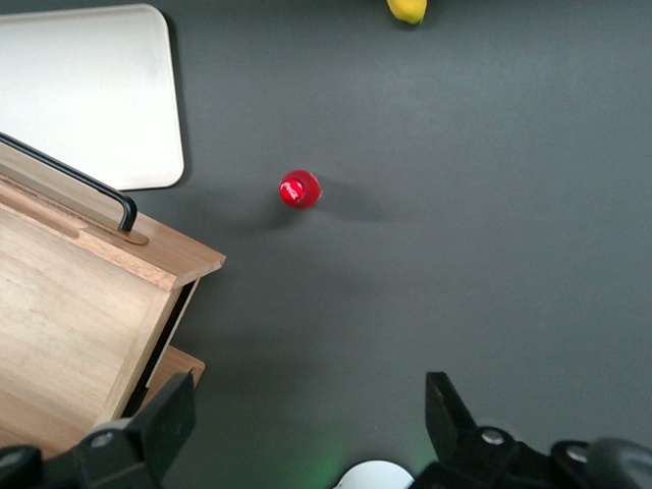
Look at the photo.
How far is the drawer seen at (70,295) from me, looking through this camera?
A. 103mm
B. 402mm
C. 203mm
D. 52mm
B
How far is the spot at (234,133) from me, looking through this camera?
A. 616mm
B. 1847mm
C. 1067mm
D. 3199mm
A
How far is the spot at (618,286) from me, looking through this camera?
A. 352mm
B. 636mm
B
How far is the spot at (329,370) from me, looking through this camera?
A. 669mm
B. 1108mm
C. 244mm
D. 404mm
A
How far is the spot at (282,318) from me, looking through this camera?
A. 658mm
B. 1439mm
A
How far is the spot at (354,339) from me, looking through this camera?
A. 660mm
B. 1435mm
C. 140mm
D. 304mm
A
